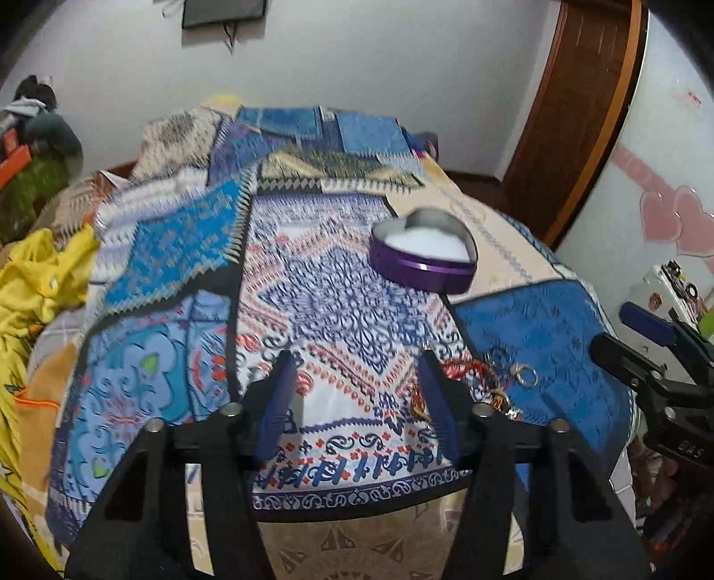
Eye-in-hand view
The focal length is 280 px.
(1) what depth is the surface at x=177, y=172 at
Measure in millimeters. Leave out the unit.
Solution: 414
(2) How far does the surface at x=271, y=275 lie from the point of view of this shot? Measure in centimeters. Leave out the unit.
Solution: 21.6
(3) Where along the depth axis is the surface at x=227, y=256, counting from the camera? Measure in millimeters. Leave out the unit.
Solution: 209
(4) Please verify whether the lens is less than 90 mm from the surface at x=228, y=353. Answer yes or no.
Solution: no
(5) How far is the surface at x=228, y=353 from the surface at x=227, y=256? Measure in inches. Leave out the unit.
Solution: 3.8
